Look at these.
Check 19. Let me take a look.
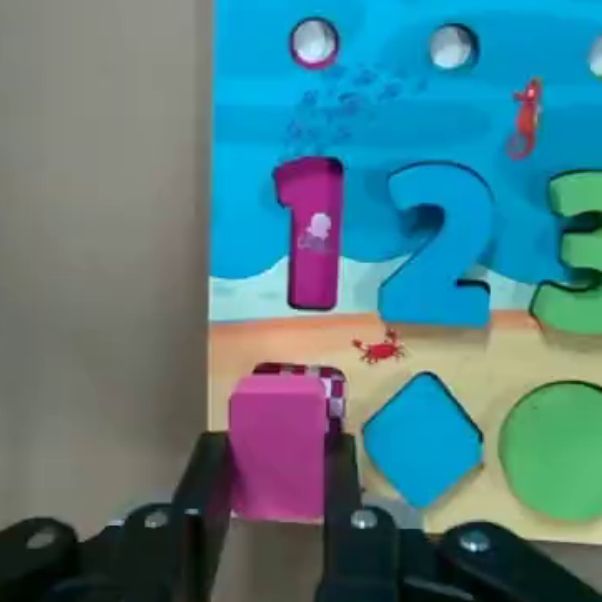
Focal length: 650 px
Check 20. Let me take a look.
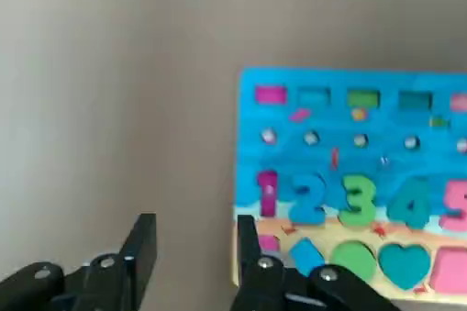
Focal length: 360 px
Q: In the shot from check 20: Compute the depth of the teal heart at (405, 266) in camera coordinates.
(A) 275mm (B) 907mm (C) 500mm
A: A
